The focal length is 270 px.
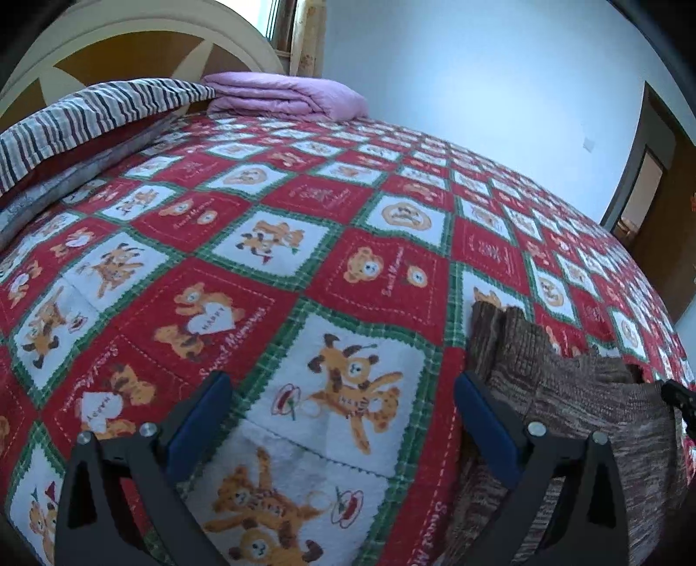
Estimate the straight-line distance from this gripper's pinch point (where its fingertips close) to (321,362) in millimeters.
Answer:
10

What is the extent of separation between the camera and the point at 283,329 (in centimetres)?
14.5

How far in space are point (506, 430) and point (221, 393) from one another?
0.10 m

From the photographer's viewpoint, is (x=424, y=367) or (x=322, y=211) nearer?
(x=424, y=367)

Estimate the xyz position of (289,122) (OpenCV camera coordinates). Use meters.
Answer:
(-0.135, -0.467, 0.594)

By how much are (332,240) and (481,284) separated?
0.13 m

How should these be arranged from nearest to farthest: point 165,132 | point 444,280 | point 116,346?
point 116,346 < point 444,280 < point 165,132

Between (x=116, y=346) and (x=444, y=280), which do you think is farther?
(x=444, y=280)

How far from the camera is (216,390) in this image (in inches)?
3.55

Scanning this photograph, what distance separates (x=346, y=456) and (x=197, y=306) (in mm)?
118

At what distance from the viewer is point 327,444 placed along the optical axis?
0.336 feet

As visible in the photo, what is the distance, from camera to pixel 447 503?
0.09m

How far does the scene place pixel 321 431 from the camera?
0.11 meters

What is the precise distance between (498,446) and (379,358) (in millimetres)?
82

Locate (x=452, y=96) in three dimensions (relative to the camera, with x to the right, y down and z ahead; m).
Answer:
(0.757, -1.352, 1.298)

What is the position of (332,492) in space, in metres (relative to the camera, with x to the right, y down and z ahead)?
(-0.003, 0.079, 0.087)

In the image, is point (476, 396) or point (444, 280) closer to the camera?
point (476, 396)

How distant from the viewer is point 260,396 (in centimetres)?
11.4

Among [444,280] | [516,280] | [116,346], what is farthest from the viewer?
[516,280]

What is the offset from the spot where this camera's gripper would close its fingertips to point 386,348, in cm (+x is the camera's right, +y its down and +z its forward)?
(2.6, -0.6, 1.5)

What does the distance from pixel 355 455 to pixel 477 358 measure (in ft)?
0.30

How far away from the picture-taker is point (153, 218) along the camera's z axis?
7.93 inches

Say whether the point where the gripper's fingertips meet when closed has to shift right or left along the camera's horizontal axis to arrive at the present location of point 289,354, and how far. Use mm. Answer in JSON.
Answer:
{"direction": "left", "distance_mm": 26}

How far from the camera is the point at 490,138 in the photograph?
4.577 ft

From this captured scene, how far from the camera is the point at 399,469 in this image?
9.7cm

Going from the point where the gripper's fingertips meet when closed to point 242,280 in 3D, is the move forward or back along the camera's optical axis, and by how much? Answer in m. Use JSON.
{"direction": "forward", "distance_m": 0.037}

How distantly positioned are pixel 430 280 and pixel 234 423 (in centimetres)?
16.3
